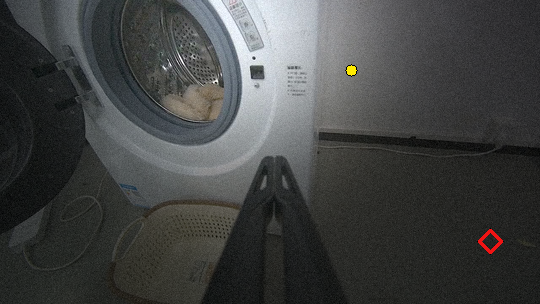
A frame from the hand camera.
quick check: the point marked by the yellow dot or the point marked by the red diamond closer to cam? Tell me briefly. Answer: Going with the point marked by the red diamond.
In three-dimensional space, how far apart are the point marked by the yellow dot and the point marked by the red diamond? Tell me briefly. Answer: ~0.675 m
